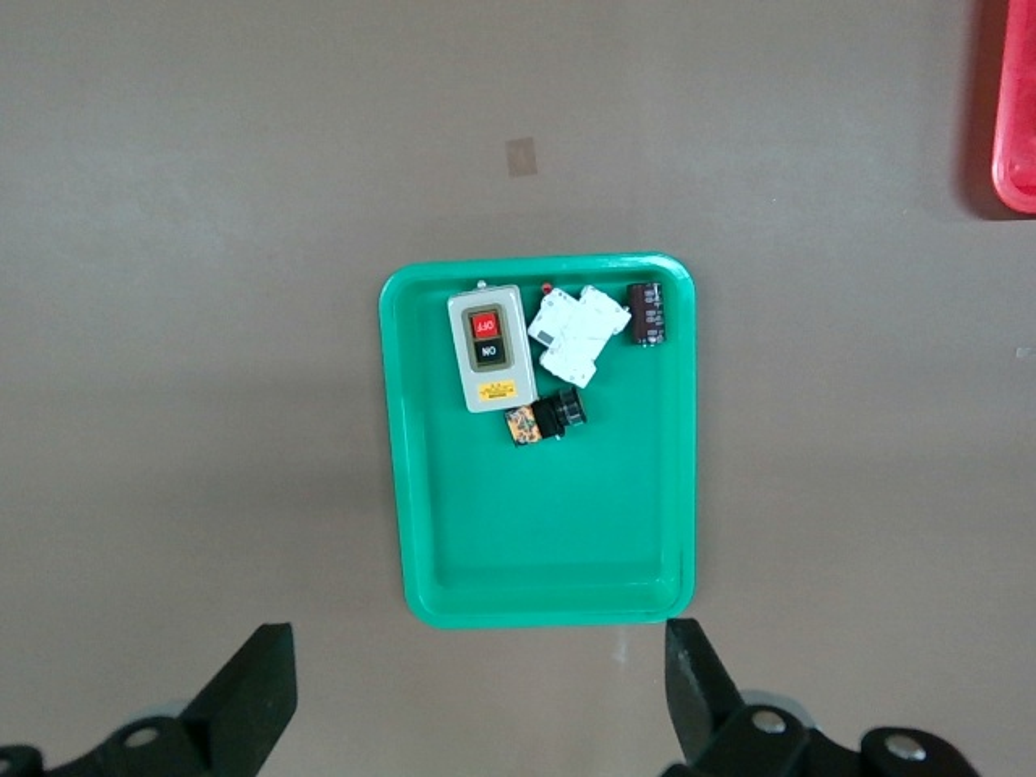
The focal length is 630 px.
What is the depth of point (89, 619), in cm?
62.2
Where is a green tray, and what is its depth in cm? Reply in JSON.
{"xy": [552, 533], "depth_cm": 58.6}
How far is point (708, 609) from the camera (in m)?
0.60
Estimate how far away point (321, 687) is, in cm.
62.8
